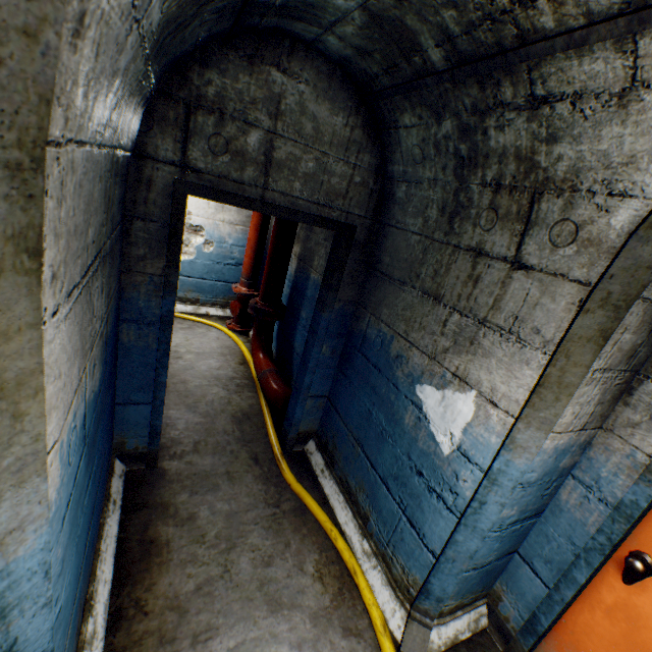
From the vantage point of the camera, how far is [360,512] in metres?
2.51

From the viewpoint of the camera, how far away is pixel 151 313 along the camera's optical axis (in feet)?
7.02

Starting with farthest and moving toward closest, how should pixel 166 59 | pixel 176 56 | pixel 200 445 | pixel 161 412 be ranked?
pixel 200 445
pixel 161 412
pixel 176 56
pixel 166 59

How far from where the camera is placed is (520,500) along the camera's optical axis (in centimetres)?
169

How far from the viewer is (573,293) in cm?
135

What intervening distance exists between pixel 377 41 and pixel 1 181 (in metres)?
1.75

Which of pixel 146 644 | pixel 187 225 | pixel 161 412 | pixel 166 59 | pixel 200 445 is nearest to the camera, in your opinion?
pixel 166 59

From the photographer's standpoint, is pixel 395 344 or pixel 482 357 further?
pixel 395 344

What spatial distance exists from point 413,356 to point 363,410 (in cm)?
70

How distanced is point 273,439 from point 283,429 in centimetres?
14

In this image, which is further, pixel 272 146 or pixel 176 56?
pixel 272 146

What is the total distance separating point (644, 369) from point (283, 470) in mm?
2557

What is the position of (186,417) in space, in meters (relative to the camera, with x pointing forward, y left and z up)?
(3.26, 1.39, -0.91)

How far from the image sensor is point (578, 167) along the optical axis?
1.25m

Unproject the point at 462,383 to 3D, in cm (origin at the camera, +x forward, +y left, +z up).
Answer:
(179, -75, -32)

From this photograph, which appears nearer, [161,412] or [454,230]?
[454,230]

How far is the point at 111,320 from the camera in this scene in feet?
5.41

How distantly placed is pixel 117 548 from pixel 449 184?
2.98 metres

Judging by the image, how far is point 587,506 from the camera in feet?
5.72

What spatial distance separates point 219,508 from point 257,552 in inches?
17.1

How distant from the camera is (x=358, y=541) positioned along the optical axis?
2414mm

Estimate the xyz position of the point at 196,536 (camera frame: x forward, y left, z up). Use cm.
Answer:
(223, 89, -144)

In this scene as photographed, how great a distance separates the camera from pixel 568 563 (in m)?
1.79
